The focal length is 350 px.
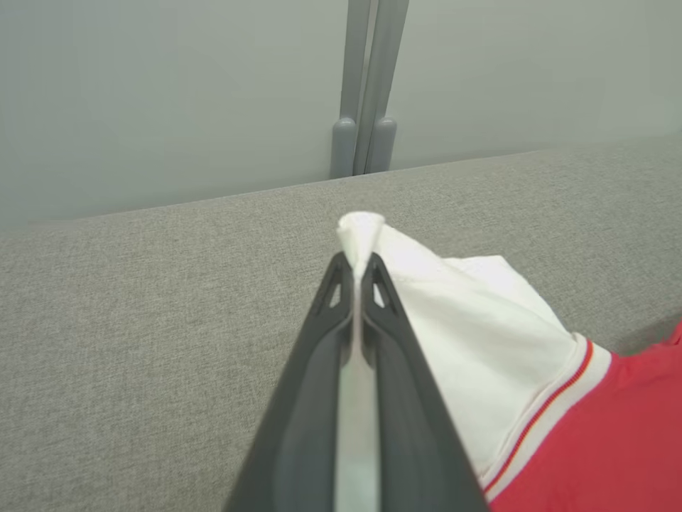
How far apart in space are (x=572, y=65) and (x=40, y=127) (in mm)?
833

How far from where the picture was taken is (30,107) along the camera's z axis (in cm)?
40.5

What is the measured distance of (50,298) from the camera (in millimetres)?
204

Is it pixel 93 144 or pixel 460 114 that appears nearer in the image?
pixel 93 144

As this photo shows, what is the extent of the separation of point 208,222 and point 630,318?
0.295 metres

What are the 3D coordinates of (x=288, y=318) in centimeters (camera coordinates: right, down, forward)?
(-3.0, 3.6, 20.3)

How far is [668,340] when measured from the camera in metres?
0.210

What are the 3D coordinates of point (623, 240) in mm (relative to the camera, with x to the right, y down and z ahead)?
(223, -13, 264)

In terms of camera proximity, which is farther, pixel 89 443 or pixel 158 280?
pixel 158 280

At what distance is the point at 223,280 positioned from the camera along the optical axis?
0.217 metres

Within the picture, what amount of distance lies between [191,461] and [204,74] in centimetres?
44.3

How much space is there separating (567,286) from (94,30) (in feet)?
1.712

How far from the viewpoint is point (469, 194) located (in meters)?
0.291

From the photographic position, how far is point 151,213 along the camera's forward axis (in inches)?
10.13

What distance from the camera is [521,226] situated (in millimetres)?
265

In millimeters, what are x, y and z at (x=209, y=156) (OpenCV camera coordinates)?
(-203, -156, 533)

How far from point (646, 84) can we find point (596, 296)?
0.765m

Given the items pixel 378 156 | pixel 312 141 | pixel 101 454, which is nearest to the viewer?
pixel 101 454

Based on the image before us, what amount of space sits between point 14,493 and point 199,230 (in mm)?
164

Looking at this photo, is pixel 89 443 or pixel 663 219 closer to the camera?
pixel 89 443

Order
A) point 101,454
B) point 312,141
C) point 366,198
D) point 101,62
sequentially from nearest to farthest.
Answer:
point 101,454 → point 366,198 → point 101,62 → point 312,141

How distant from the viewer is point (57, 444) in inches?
6.23

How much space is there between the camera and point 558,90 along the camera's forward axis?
24.60 inches
